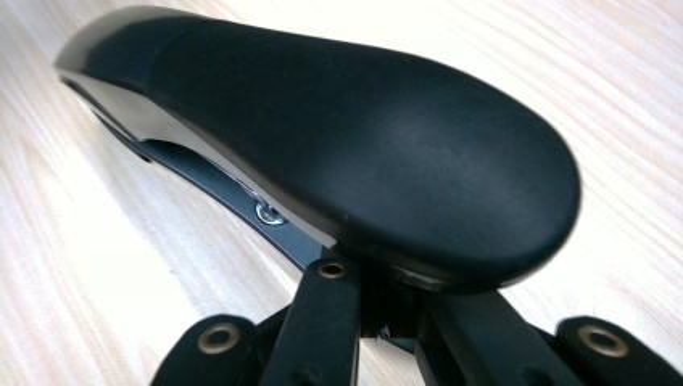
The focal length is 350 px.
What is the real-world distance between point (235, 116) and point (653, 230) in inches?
8.70

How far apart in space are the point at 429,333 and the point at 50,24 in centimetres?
31.7

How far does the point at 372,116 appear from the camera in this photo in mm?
67

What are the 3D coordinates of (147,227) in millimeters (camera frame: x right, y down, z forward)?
(-107, 19, 194)

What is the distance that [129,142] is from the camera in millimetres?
189

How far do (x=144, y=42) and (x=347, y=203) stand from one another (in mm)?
94

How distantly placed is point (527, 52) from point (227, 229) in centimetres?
21.5

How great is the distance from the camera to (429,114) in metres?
0.064

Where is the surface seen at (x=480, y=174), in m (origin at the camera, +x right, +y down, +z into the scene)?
(0.024, -0.003, 0.059)

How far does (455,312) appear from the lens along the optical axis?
0.202 ft

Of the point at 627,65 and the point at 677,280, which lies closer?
the point at 677,280

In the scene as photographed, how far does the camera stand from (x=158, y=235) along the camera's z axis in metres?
0.192

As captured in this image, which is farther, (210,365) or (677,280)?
(677,280)

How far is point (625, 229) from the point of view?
18.6 centimetres

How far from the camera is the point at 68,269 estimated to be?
0.188 m

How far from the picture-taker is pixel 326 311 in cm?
6.2

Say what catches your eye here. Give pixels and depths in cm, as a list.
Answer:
- stapler (337,137): 6.8 cm

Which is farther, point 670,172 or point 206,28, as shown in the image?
point 670,172
